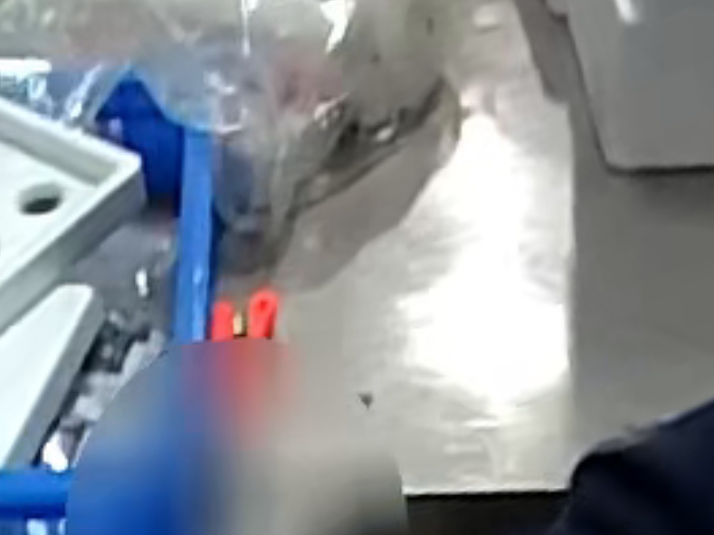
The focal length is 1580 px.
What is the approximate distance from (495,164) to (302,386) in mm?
283

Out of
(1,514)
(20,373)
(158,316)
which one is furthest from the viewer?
(158,316)

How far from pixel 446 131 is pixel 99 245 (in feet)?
1.162

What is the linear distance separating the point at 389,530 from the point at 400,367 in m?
0.129

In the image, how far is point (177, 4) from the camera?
39.02 inches

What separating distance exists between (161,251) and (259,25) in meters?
0.149

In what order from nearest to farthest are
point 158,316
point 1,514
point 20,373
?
point 1,514 < point 20,373 < point 158,316

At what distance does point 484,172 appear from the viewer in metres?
1.071

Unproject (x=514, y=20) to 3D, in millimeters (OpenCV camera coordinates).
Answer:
(117, -188, 1275)

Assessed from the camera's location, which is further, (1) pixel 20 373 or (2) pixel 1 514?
(1) pixel 20 373

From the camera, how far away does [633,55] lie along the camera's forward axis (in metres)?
0.973

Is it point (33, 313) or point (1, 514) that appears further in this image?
point (33, 313)

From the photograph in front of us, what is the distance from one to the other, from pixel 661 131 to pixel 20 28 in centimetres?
39.3

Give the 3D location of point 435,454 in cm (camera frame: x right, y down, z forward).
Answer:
(4.3, 10.3, 88.4)

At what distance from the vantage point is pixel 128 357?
84.1 centimetres

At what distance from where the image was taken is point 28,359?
80.6cm

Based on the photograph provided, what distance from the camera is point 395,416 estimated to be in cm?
88.4

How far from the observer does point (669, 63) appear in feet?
3.148

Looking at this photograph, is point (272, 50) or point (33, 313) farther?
point (272, 50)

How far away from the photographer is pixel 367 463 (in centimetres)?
84.9

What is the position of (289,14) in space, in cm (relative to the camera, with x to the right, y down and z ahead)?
(-4.2, -15.0, 96.7)

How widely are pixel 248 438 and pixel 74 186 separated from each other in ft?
0.552

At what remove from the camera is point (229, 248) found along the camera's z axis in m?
0.970
